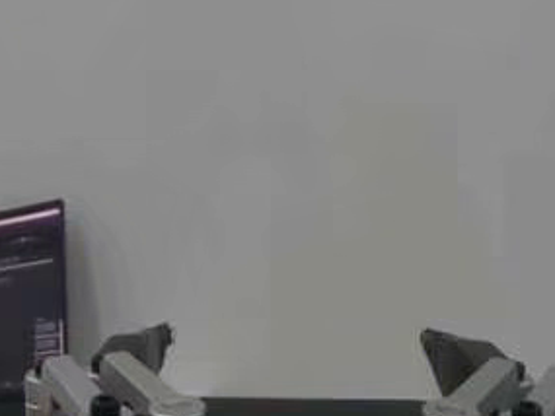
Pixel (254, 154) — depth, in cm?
The depth is 77.4 centimeters.
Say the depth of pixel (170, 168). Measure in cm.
Roughly 80.8 centimeters from the viewpoint.
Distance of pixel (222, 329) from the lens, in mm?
781 millimeters.
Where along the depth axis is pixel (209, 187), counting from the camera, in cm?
Depth: 79.1 centimeters.
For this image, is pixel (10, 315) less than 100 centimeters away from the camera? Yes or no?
Yes.
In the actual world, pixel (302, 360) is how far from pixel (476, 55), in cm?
Approximately 39.6 centimeters.
